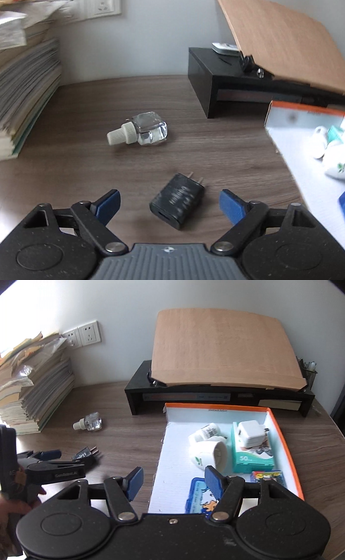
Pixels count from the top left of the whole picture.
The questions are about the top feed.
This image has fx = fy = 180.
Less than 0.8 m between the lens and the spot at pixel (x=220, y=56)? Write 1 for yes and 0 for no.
1
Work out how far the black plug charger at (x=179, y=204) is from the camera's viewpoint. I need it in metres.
Its depth is about 0.154 m.
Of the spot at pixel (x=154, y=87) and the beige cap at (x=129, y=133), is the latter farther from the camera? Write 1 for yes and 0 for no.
0
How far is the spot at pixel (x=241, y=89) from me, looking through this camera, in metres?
Approximately 0.322 m.
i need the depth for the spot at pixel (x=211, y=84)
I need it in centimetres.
25.4 cm or so.
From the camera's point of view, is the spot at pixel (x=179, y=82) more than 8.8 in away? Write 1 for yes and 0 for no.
1
